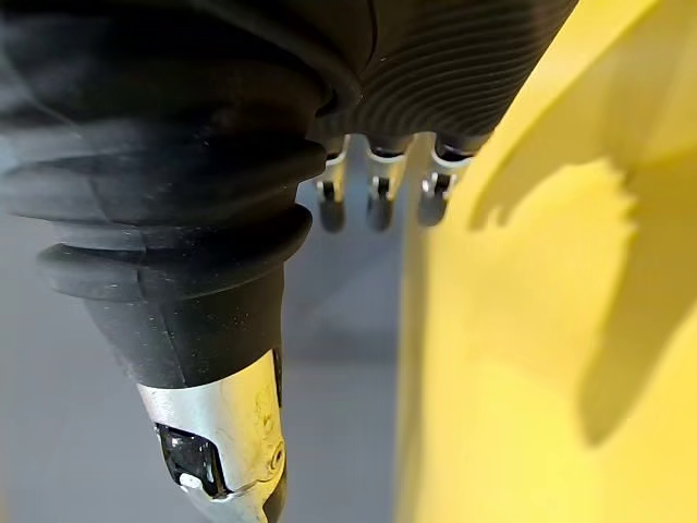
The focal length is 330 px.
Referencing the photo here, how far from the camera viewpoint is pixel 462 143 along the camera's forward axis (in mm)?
111

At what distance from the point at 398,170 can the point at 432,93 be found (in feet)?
0.237

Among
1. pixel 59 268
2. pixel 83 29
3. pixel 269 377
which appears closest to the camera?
pixel 83 29

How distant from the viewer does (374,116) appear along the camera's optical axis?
0.091m

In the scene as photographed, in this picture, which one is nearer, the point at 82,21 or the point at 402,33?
the point at 82,21

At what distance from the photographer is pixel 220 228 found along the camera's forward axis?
0.202 feet

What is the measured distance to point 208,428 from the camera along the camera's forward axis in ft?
0.277

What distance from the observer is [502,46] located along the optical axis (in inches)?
2.81

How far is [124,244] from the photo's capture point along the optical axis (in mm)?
61

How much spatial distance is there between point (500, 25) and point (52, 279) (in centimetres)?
10.6

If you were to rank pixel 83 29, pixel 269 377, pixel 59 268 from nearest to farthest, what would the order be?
1. pixel 83 29
2. pixel 59 268
3. pixel 269 377

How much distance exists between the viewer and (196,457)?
0.087 m

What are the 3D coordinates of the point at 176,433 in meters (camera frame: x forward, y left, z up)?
(0.085, 0.042, -0.041)

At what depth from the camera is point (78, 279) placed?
0.060 meters

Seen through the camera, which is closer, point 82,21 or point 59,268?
point 82,21

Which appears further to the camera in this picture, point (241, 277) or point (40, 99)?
point (241, 277)

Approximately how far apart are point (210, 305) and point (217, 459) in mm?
48

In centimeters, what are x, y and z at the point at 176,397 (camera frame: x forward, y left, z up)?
(7.9, 3.9, -3.0)

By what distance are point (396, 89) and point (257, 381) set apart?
8.1 centimetres

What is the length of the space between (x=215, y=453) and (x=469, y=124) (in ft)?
0.384

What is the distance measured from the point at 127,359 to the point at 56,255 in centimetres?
2.7

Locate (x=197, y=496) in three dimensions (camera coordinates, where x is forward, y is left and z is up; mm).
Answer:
(91, 40, -62)

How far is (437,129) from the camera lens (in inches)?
3.86
